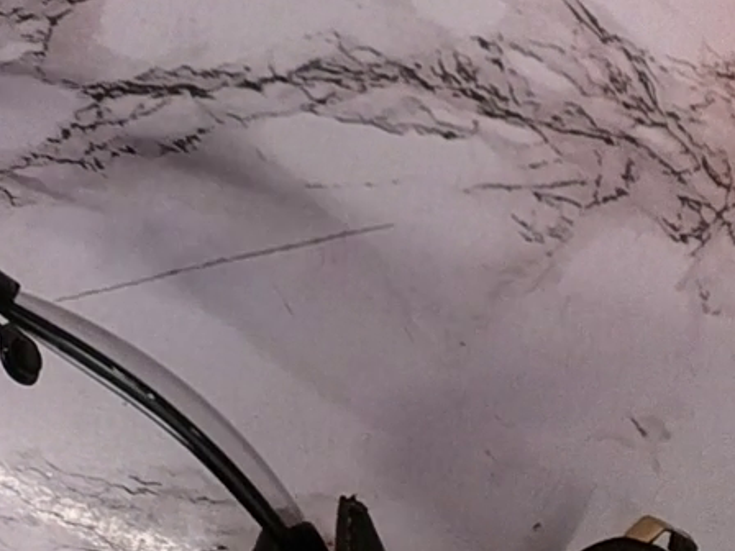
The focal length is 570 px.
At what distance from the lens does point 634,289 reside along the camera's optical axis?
129 mm

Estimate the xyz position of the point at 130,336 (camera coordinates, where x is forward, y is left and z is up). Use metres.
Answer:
(0.122, 0.054, -0.015)

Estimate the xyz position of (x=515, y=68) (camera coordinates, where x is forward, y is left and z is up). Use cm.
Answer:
(13.1, -3.8, 5.1)

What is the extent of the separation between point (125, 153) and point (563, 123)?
107 mm

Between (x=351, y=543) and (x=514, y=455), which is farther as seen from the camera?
(x=514, y=455)

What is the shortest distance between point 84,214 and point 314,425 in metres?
0.07

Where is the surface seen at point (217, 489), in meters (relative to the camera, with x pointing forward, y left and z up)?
(0.121, 0.034, -0.050)

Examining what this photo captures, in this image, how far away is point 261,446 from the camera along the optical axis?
122 millimetres

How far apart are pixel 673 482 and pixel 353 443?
0.08m

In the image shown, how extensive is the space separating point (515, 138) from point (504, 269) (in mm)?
31

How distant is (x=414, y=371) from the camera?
12.5 cm

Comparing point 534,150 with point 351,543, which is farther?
point 534,150

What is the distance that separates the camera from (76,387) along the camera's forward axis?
0.396ft

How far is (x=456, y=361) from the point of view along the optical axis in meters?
0.13

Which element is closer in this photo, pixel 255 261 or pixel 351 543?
pixel 351 543

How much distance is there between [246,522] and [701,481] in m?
0.12

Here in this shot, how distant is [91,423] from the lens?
121 mm

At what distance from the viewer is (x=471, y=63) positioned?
0.427 ft

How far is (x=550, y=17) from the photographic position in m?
0.13

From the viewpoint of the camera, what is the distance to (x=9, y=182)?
0.12 meters

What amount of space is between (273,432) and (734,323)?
0.396 ft
